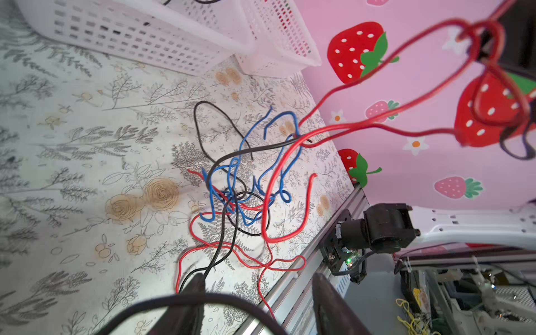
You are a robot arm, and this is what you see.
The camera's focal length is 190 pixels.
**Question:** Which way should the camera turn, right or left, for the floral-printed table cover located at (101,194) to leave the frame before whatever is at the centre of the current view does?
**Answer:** Right.

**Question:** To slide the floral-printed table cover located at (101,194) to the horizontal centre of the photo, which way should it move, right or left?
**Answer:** Right.

